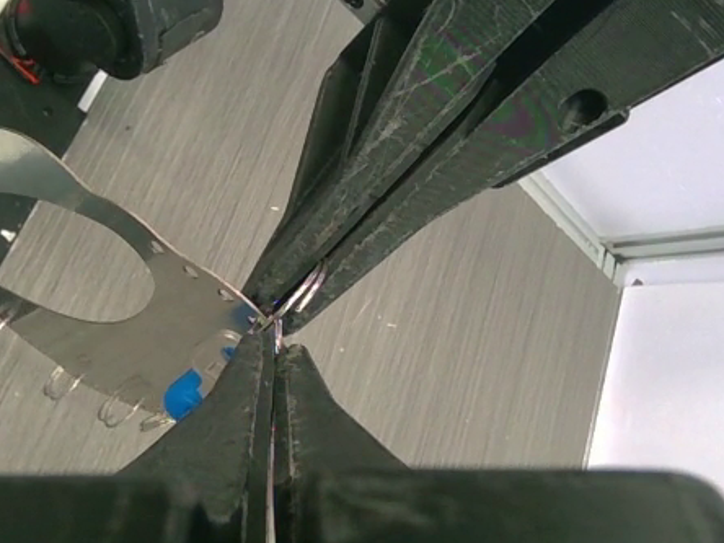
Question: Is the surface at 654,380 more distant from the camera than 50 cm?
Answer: yes

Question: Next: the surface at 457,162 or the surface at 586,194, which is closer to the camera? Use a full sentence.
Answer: Between the surface at 586,194 and the surface at 457,162, the nearer to the camera turns out to be the surface at 457,162.

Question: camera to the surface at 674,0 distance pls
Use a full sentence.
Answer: In camera coordinates, the surface at 674,0 has a depth of 13.1 cm.

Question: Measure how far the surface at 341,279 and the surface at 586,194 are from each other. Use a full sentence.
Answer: The surface at 341,279 and the surface at 586,194 sit about 86.7 cm from each other.

